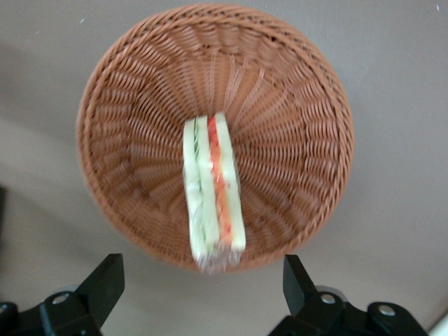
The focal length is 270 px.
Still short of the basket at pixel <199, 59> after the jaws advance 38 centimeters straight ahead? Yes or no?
no
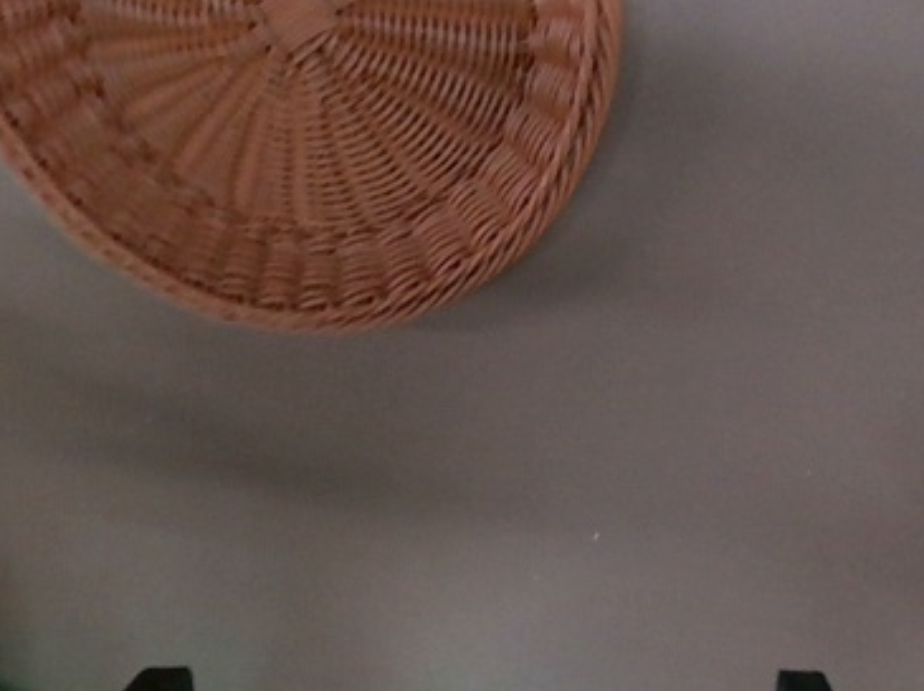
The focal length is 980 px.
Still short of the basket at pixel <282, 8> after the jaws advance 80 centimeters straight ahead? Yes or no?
no
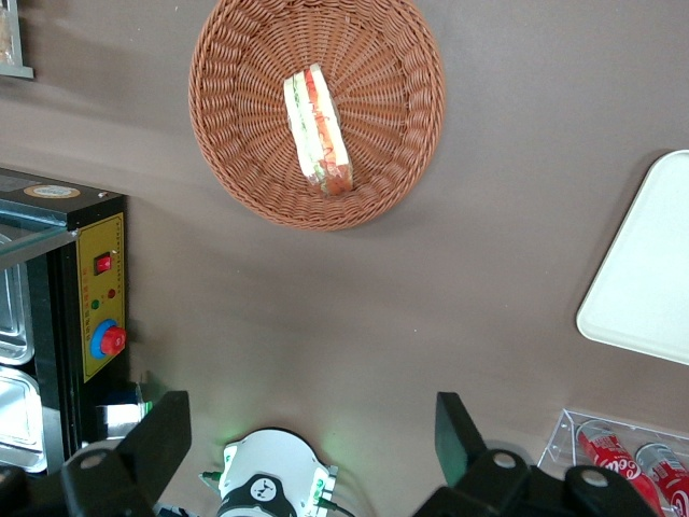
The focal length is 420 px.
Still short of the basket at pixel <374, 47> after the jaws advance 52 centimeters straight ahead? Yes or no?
no
